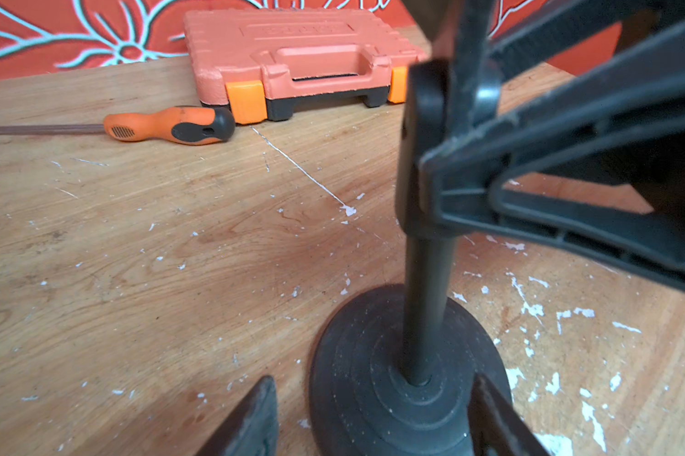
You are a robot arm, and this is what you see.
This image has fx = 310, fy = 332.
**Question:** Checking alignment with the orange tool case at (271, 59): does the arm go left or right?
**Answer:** left

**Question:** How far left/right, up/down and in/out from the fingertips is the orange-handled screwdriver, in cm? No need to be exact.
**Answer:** 17 left, then 3 up, then 22 forward

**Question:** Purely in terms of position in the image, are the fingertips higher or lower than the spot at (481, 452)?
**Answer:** higher

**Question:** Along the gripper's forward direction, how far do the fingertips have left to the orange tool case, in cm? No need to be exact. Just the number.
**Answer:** 29

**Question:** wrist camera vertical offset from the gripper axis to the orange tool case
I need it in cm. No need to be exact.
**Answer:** 8 up

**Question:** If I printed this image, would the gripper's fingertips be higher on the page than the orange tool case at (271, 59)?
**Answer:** no

